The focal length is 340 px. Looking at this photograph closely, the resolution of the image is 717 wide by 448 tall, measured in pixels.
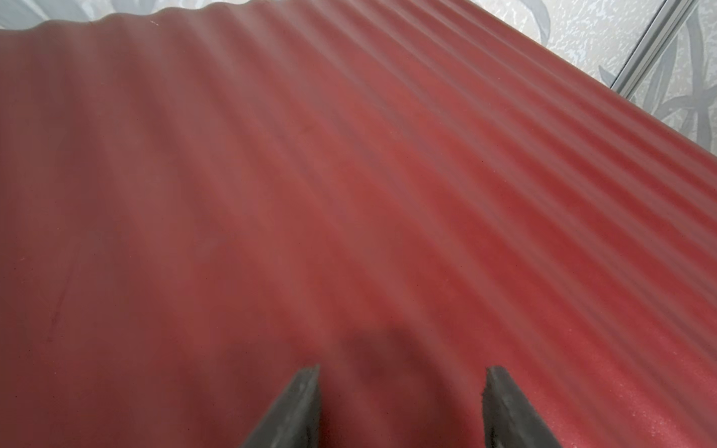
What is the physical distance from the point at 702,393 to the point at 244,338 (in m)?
0.165

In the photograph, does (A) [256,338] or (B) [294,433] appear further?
(A) [256,338]

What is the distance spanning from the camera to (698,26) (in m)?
0.479

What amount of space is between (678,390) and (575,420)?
0.153 ft

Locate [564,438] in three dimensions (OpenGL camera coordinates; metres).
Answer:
(0.065, -0.063, -0.104)

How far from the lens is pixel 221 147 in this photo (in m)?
0.156

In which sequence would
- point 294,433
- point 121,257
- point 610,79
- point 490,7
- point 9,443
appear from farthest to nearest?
point 610,79 → point 490,7 → point 121,257 → point 9,443 → point 294,433

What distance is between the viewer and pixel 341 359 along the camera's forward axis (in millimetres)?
115

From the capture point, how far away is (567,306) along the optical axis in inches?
5.14

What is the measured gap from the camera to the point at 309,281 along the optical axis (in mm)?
130

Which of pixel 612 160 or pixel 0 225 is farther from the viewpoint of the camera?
pixel 612 160

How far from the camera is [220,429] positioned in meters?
0.103

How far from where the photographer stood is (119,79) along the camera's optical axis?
173mm

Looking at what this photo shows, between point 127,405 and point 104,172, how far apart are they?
0.275 ft

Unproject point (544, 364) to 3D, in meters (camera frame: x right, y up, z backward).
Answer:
(0.067, -0.047, -0.117)

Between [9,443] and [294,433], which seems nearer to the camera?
[294,433]

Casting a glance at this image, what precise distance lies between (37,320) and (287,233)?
0.077 m

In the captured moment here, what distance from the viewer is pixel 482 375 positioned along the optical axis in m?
0.114

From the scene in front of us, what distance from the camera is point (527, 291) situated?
13.3 centimetres

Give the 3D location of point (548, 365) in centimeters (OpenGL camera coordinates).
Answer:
(6.8, -4.7, -11.7)

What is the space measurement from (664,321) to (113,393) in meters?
0.197

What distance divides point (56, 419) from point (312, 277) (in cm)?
7.5

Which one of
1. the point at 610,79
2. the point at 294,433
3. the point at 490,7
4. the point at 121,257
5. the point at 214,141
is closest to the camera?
the point at 294,433
